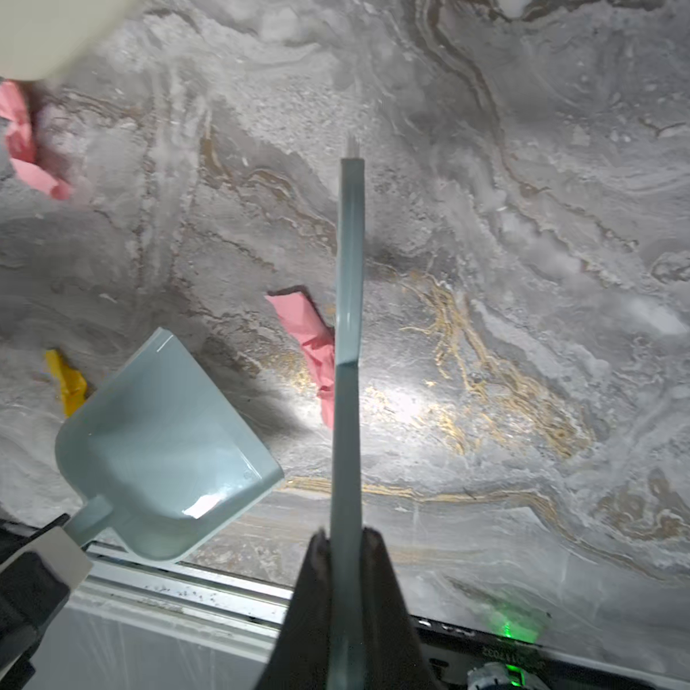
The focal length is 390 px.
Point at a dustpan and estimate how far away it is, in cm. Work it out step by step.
Location: (165, 463)
Edge pixels: (90, 396), (206, 539)
Size in pixels = sqrt((206 - 90)^2 + (539 - 396)^2) = 184 px
Actual size ≈ 12.6 cm
Depth = focal length * actual size / size in pixels = 390 * 12.6 / 184 = 26.7 cm
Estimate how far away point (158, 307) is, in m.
0.303
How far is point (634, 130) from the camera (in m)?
0.199
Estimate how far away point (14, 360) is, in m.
0.360
